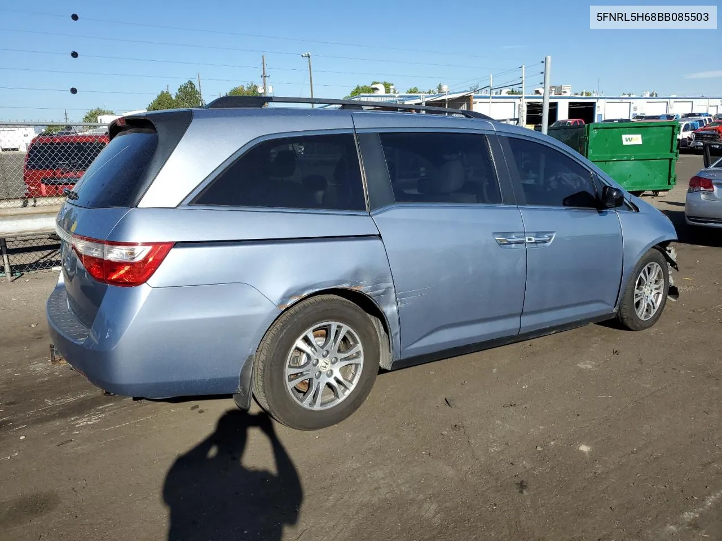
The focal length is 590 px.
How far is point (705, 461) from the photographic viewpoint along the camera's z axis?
125 inches

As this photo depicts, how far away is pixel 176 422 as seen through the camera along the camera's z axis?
12.1ft

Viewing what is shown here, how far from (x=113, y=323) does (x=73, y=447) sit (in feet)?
3.44

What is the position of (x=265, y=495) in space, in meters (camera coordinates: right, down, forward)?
(-0.48, 1.13, 2.94)

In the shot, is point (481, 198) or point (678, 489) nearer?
point (678, 489)

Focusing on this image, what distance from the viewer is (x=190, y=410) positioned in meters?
3.85

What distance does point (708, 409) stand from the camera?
3.76 metres

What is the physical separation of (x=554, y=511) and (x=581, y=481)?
321 millimetres

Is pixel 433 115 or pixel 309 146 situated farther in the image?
pixel 433 115

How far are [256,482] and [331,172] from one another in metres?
1.79

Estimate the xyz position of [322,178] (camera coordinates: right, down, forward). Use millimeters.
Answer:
(-225, -542, 3461)

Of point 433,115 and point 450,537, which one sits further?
point 433,115

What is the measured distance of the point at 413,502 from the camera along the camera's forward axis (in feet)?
9.44

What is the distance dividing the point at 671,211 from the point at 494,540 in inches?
469

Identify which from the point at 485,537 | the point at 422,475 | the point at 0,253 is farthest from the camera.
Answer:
the point at 0,253

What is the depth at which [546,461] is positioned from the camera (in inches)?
126

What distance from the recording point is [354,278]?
11.2 ft

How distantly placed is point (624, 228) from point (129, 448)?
3.98m

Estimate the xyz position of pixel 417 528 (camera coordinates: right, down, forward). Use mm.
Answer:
(261, 1190, 2693)

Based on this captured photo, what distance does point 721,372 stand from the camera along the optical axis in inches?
171

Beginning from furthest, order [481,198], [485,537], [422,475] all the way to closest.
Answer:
[481,198] → [422,475] → [485,537]

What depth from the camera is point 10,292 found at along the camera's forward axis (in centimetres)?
686

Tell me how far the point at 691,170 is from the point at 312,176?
23795 millimetres
